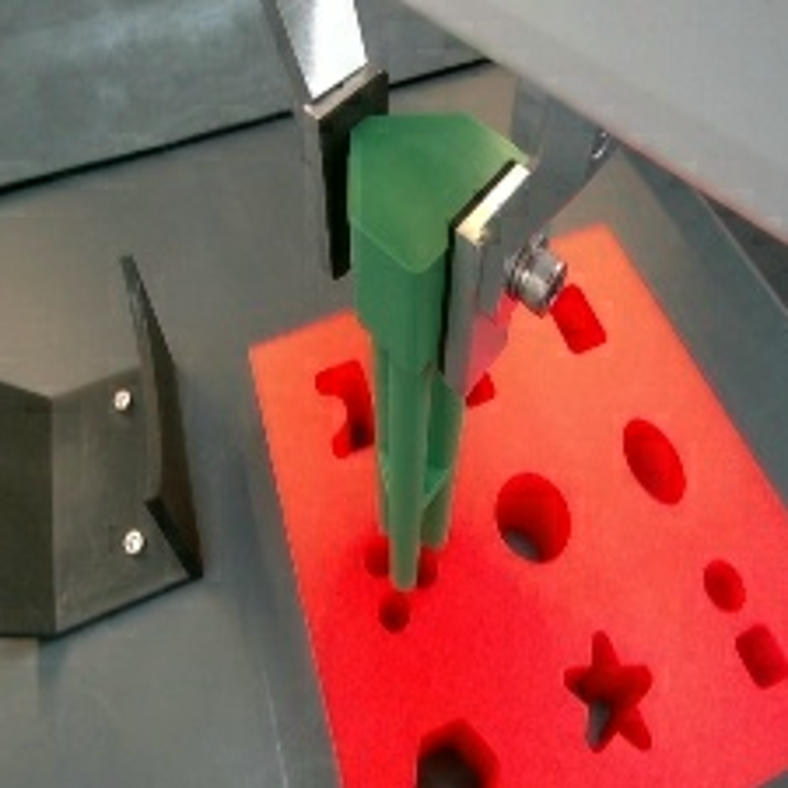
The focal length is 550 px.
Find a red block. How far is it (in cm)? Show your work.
Position in the image: (618, 548)
Edge pixels: (313, 646), (770, 488)
Span in pixels = √((770 - 313)² + (646 - 488)²) = 484 px
Actual span ≈ 22.7 cm
Distance = focal length × actual span / span in pixels = 550 × 22.7 / 484 = 25.8 cm
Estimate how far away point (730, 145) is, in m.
0.062
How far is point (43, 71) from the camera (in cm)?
42.8
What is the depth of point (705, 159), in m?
0.065
